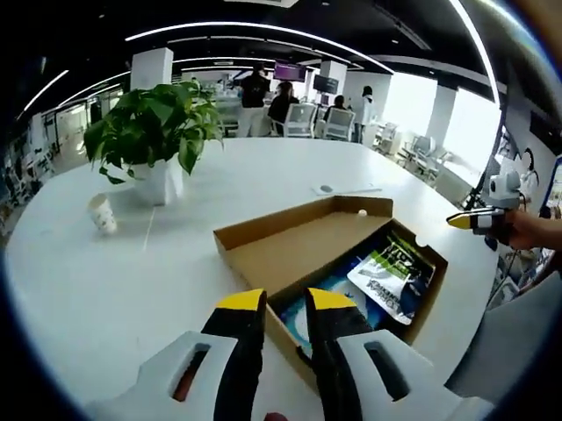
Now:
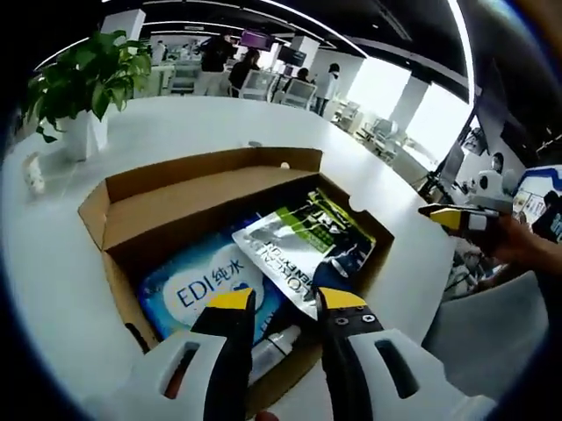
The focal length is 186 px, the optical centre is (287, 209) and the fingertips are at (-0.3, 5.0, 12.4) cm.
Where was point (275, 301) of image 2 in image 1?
[376, 316]
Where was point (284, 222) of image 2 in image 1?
[377, 262]
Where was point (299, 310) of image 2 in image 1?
[395, 320]
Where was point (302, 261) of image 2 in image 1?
[392, 288]
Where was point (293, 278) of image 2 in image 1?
[389, 299]
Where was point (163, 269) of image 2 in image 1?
[295, 305]
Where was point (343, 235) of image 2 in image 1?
[414, 266]
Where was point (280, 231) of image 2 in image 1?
[375, 268]
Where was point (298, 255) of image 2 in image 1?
[389, 284]
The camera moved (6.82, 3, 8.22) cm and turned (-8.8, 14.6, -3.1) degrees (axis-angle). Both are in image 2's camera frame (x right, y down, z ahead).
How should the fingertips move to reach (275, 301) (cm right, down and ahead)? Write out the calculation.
Same point in image 1: (376, 316)
Lens distortion: too large to triangulate
Depth ≈ 16.1 cm
Right of the camera ≈ -1.2 cm
Down from the camera ≈ 8.7 cm
Offset = (right, down, depth) − fingertips = (-1.2, 8.7, 16.1) − (-0.3, 5.0, 12.4) = (-0.9, 3.7, 3.7) cm
Would closing now pinch that exact spot? no
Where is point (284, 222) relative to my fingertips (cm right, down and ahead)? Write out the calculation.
Same point in image 1: (377, 262)
Lens distortion: too large to triangulate
Depth ≈ 21.3 cm
Right of the camera = (x − centre x) × depth / focal length = (284 − 287) × 21.3 / 186 = -0.3 cm
Down from the camera = (y − centre y) × depth / focal length = (222 − 209) × 21.3 / 186 = 1.5 cm
Offset = (right, down, depth) − fingertips = (-0.3, 1.5, 21.3) − (-0.3, 5.0, 12.4) = (0.0, -3.5, 8.9) cm
Would closing now pinch that exact spot? no
